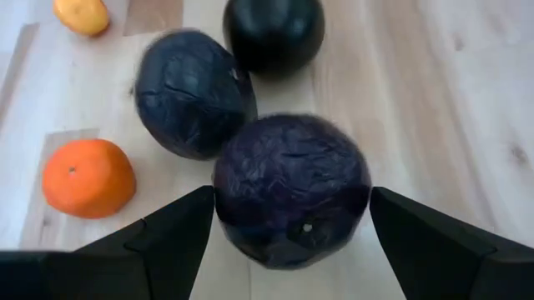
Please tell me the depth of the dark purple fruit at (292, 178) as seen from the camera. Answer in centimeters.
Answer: 9.1 centimeters
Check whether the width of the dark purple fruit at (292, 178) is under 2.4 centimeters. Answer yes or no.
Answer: No
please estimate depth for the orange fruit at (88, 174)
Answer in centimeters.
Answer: 13.2 centimeters
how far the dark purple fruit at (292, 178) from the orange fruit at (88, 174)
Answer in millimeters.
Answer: 104 millimeters
